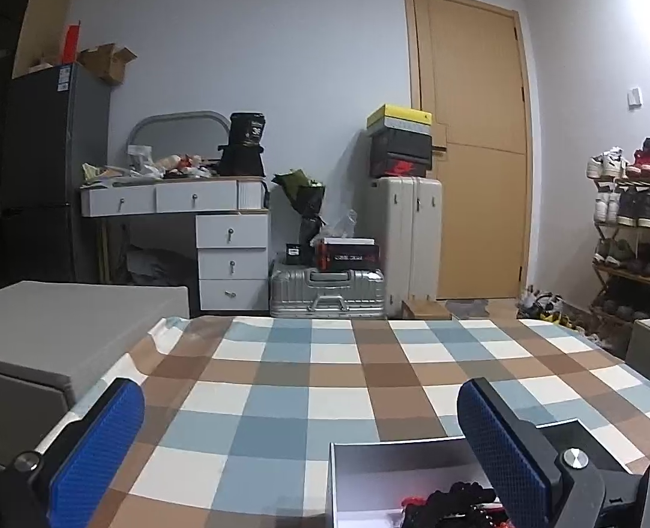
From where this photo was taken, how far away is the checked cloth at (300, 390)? 1.2 feet.
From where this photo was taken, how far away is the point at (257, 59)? 6.4 feet.
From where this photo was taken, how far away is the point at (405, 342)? 1.7 feet.
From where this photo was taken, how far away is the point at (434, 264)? 5.7 feet.
